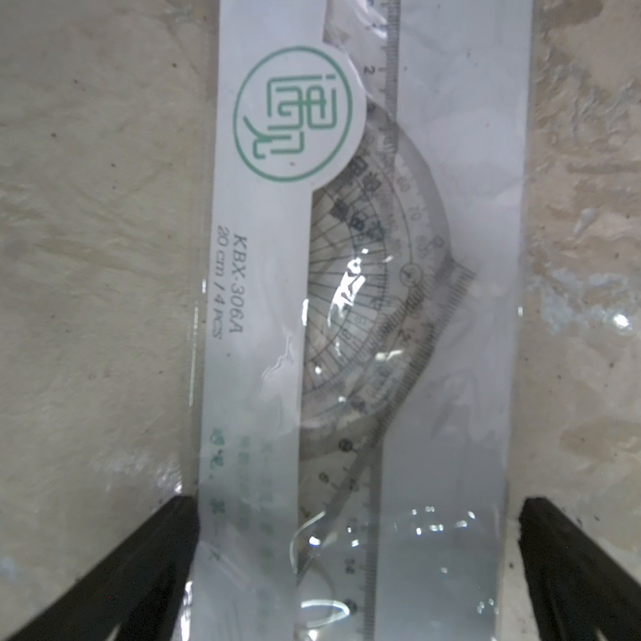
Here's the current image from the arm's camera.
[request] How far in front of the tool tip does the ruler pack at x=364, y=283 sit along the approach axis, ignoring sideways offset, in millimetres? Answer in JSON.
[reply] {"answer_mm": 21}
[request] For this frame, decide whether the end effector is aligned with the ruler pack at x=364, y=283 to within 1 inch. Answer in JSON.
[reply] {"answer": false}
